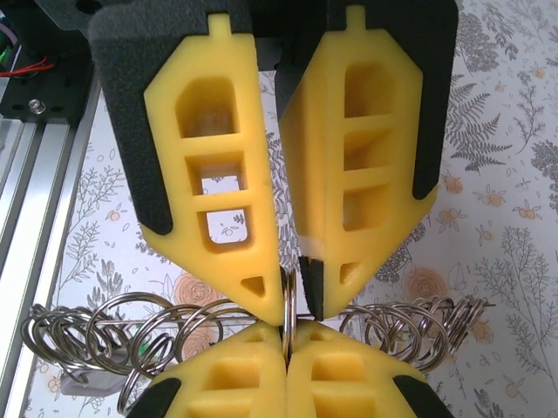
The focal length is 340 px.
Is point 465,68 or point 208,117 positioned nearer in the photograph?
point 208,117

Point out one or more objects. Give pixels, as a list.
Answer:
- keyring [289, 302]

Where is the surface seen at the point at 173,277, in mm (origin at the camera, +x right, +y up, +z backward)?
(-89, -57, -280)

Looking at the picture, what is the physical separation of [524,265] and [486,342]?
0.287ft

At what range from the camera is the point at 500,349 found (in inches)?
11.12

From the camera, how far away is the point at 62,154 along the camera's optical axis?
1.035 ft

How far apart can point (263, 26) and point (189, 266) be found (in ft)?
0.216

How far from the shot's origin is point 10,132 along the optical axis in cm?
31.7

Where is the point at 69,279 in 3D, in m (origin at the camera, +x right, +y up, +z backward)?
(-0.171, -0.057, -0.271)

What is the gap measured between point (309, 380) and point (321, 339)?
19 mm

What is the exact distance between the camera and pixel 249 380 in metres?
0.071

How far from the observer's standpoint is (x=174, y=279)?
0.916 ft

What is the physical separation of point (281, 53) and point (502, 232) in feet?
1.043

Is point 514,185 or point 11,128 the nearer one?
point 11,128

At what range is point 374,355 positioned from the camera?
6.9 centimetres

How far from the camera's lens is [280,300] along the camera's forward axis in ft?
0.247

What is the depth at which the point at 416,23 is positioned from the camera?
0.203ft

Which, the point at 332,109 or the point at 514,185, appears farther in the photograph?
the point at 514,185
